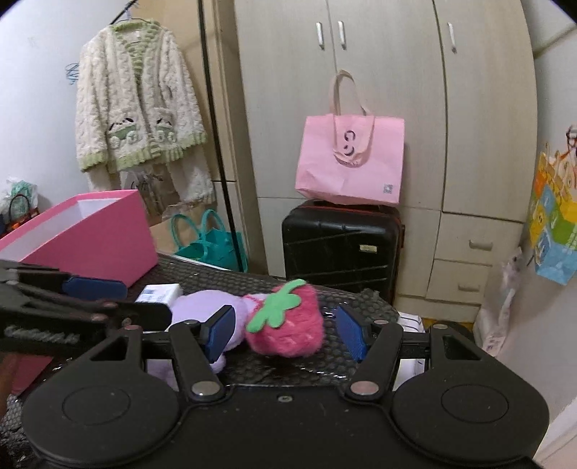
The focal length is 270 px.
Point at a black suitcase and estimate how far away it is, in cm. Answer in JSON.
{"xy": [347, 248], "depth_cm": 74.8}
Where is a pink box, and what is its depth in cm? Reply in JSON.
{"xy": [99, 235], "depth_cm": 25.7}
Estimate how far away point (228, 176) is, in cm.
121.5
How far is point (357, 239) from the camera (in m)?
0.724
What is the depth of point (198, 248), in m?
1.098
